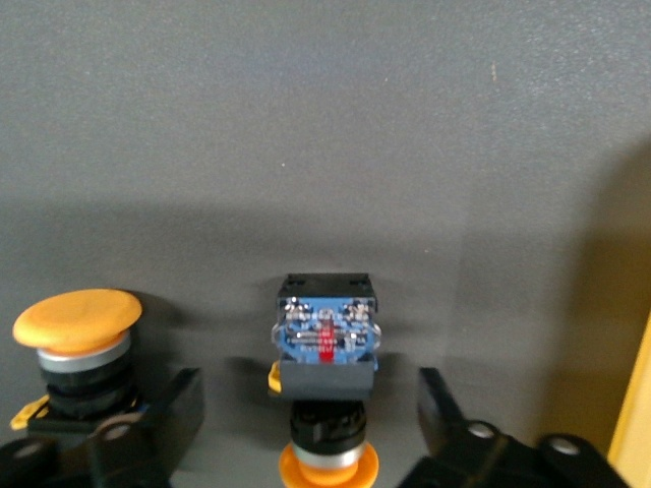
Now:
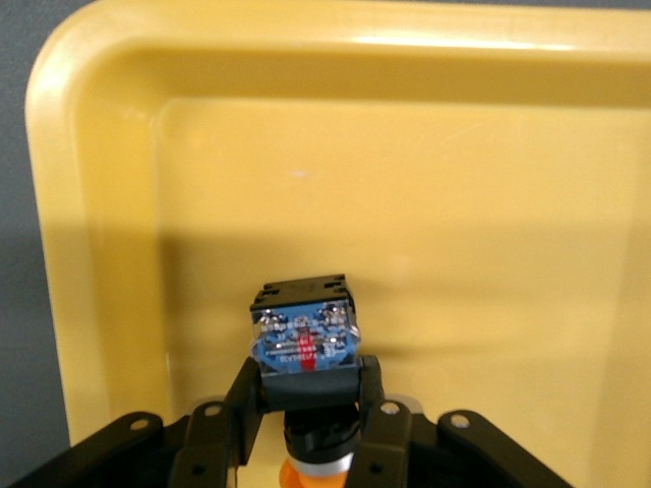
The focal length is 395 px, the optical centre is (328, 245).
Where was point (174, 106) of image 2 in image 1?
out of view
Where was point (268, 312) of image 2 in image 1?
moved
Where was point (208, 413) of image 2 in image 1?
on the gripper
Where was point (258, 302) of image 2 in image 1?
moved
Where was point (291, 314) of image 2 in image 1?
moved
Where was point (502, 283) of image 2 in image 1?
out of view
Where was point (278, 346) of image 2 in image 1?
moved
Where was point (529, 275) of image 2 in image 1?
out of view
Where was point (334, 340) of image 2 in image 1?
moved
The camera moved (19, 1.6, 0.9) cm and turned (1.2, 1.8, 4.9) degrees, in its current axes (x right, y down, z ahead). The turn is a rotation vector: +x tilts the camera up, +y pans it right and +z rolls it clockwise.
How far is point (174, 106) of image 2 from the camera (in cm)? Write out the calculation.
Match in image 1: out of view, so can't triangulate
Depth: about 13.7 cm
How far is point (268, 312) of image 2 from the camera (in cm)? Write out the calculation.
Match in image 1: it moved, so can't triangulate
Depth: about 12.9 cm
